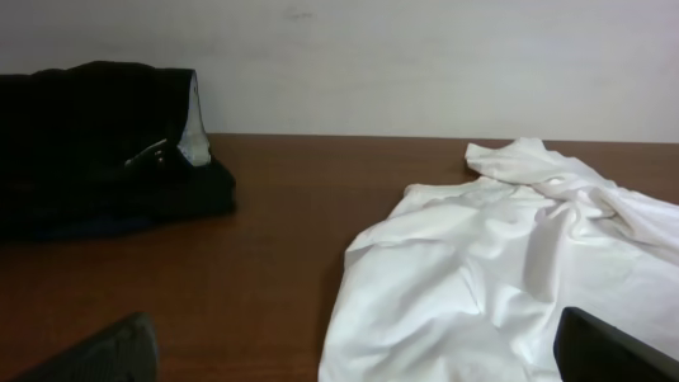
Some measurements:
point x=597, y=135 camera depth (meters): 0.63
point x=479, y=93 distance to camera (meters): 0.60
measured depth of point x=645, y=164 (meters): 0.57
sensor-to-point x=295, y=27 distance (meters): 0.55
